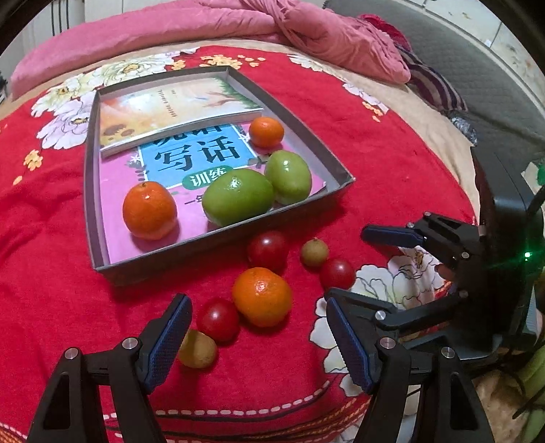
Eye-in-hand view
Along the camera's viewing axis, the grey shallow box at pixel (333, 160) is 21.9 cm out.
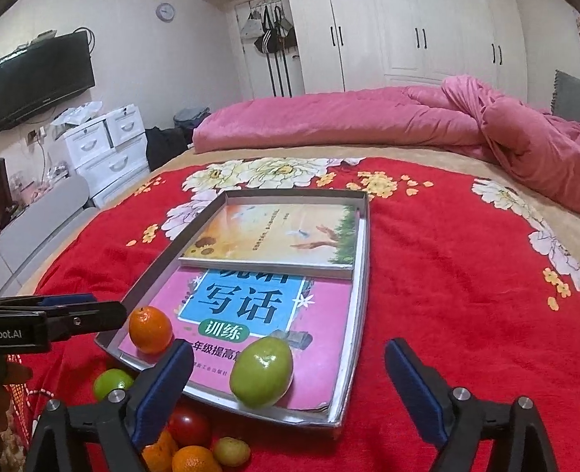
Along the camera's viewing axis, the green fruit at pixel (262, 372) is 14.0 cm out.
